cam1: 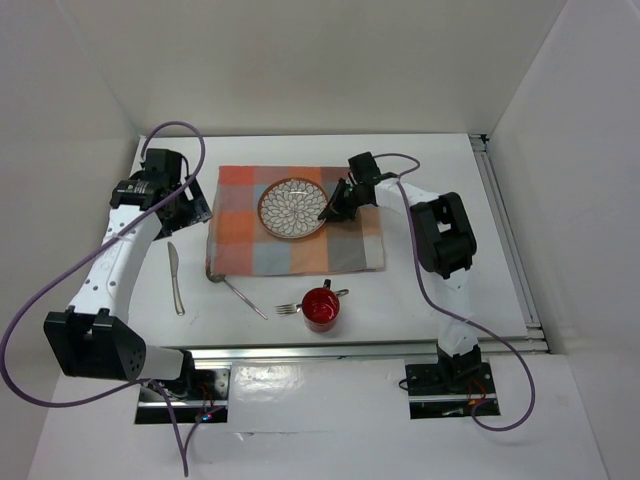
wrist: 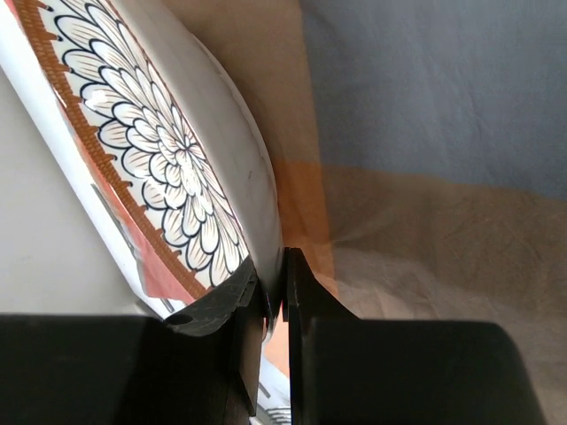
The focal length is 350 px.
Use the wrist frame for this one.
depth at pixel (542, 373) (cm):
11.3
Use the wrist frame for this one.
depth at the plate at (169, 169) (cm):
22.6
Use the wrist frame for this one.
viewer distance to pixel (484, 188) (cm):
9.8
